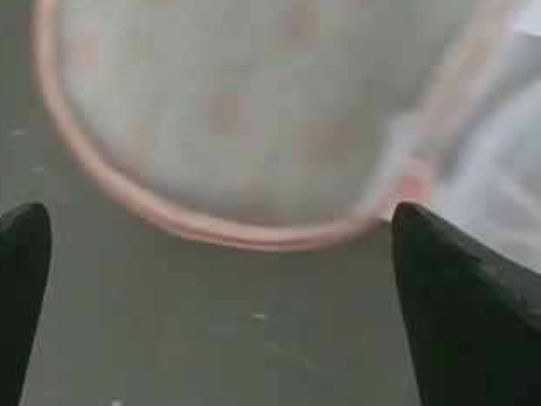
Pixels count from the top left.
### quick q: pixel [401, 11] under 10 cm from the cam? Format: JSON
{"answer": false}

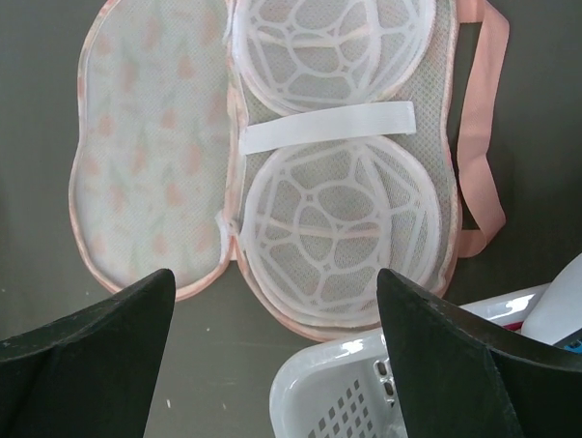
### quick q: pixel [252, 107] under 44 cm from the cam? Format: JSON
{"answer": true}

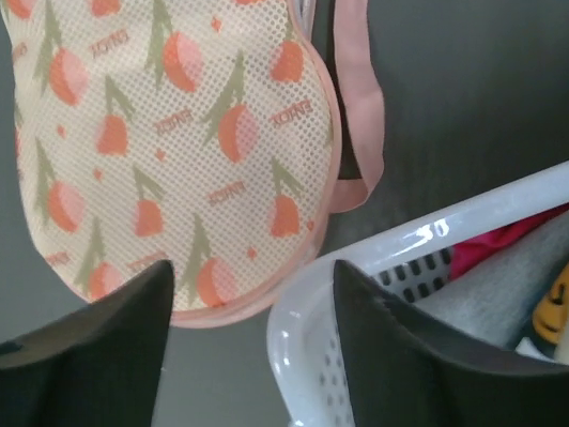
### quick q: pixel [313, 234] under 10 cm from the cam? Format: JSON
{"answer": false}

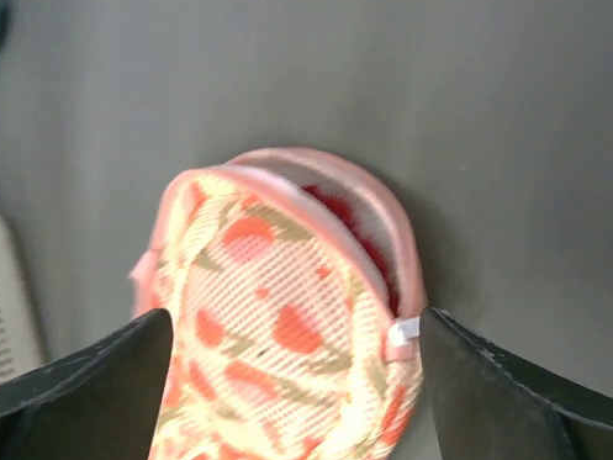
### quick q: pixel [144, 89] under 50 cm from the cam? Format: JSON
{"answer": true}

